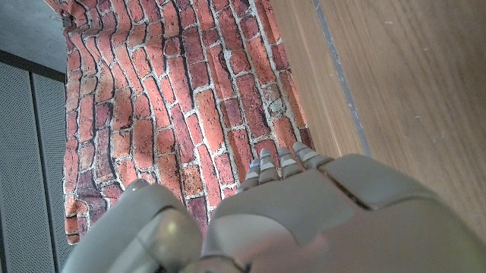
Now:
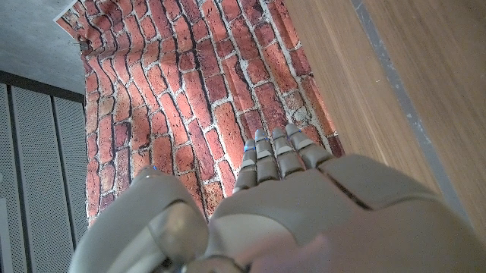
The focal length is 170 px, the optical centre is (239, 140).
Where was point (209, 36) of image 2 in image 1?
[196, 23]
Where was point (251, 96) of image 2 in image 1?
[232, 85]
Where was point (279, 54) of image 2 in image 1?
[261, 48]
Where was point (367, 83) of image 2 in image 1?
[325, 76]
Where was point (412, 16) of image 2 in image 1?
[348, 18]
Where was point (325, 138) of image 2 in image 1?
[297, 129]
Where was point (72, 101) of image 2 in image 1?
[53, 80]
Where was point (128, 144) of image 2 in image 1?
[109, 124]
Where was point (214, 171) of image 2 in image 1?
[193, 154]
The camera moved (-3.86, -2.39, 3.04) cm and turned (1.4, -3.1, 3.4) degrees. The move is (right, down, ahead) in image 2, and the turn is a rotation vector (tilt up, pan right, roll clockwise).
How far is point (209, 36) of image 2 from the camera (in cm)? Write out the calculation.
Same point in image 1: (196, 23)
Lens distortion: small, but non-square pixels can throw off triangulation
Depth by eye ~ 63.9 cm
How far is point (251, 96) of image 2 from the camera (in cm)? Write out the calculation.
Same point in image 1: (232, 85)
Lens distortion: small
Corrected for the turn = (232, 85) rotated by (-1.4, 3.1, -3.4) degrees = (238, 90)
Disparity in x = 238 - 251 = -13 px
Pixels from centre = 238 - 239 = -1 px
Depth = (focal length * move right - pixels from centre * move ahead) / disparity = (170 * (-3.86) - (-1) * 3.04) / (-13) = (-656.2 - (-3.04)) / (-13) = -653.16 / (-13) = 50.2 cm
